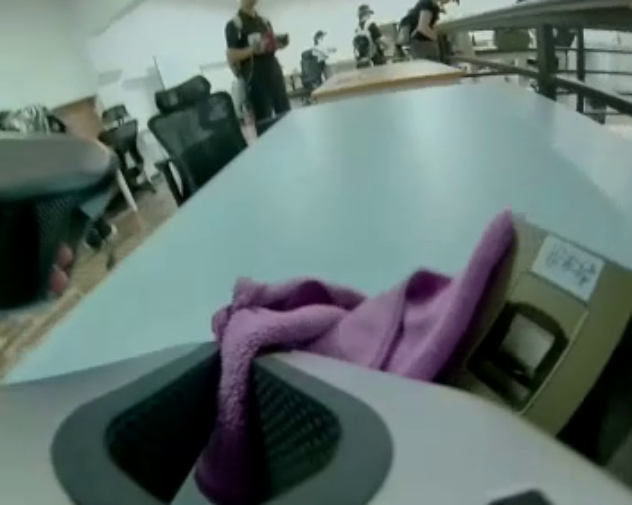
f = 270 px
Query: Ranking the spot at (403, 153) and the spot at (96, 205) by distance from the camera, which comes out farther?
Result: The spot at (403, 153)
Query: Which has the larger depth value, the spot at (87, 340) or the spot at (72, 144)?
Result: The spot at (87, 340)
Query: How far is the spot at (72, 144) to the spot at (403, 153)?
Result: 18.7 inches
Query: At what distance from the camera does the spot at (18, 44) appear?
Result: 42.7 inches
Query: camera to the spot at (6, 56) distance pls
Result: 39.9 inches
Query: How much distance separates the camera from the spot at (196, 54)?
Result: 145.9 inches
